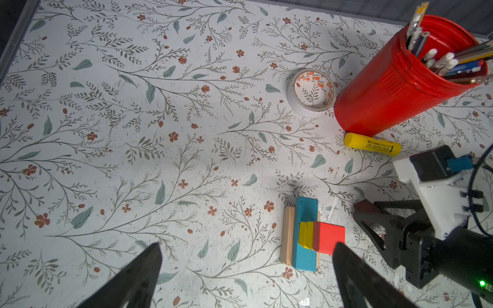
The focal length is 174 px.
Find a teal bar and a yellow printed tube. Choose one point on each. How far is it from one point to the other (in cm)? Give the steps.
Teal bar: at (306, 213), depth ≈ 25.0 cm
Yellow printed tube: at (371, 144), depth ≈ 31.7 cm
Gap across the image ≈ 17.3 cm
Depth gap = 31.7 - 25.0 = 6.7 cm
Straight-line distance = √(gap across the image² + depth gap²) = √(17.3² + 6.7²) = 18.6 cm
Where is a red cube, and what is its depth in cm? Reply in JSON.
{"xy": [329, 237], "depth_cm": 19.2}
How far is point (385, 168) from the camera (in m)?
0.34
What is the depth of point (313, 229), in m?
0.21
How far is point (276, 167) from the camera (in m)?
0.31
